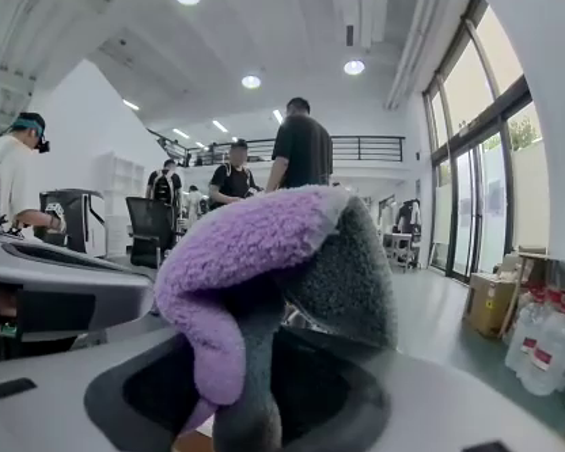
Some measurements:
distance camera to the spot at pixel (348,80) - 4.61m
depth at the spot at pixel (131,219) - 1.46m
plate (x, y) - Can't see any plate
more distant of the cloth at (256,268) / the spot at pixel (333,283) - The spot at pixel (333,283)
